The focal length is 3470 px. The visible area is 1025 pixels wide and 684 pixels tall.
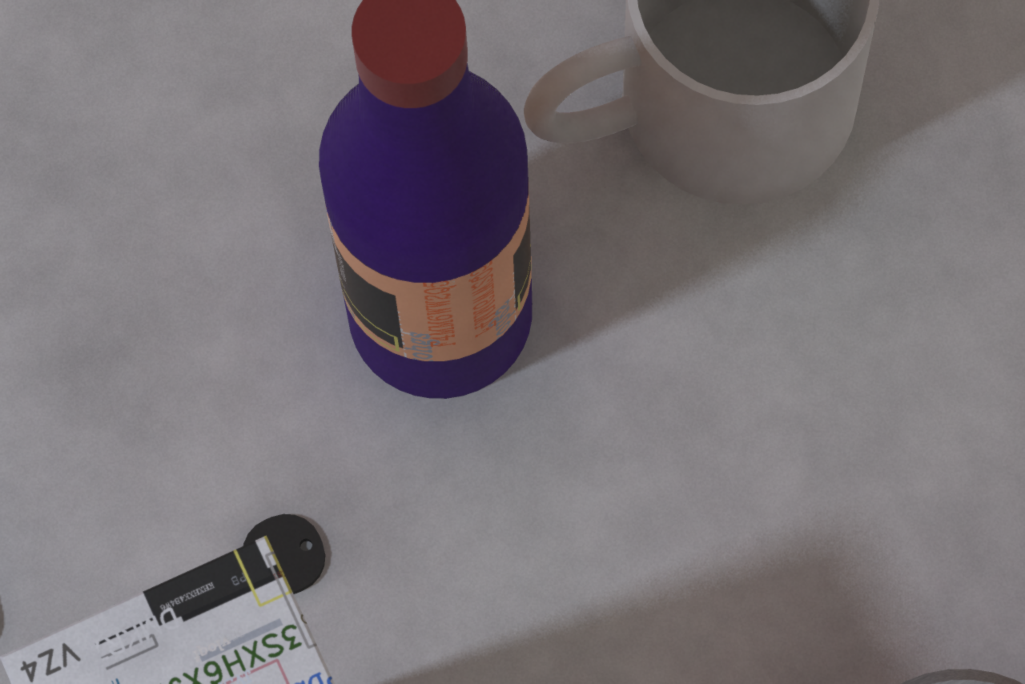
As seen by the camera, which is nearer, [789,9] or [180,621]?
[180,621]

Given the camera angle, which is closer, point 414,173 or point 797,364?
point 414,173

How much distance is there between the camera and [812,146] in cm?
110.2

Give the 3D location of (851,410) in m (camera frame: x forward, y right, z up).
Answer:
(1.113, 0.109, -0.022)

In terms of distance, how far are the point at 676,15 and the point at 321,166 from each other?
0.202m

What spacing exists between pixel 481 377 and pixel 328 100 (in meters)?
0.113

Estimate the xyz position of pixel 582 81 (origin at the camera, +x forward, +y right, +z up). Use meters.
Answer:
(1.070, 0.022, 0.081)

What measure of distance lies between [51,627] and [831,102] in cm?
29.5

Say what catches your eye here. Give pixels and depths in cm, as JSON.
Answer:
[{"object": "mug", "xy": [710, 122], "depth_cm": 107.1}]

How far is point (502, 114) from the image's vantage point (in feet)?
3.216

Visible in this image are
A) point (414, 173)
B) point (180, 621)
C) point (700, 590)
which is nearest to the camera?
point (180, 621)

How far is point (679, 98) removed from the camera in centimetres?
106.6

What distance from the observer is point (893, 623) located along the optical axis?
109.1 cm

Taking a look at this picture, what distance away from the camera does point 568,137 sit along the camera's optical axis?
111.1 centimetres

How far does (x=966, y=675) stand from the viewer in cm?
97.5

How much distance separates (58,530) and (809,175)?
0.268 meters

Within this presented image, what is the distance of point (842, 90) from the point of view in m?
1.073

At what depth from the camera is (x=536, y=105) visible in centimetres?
108.1
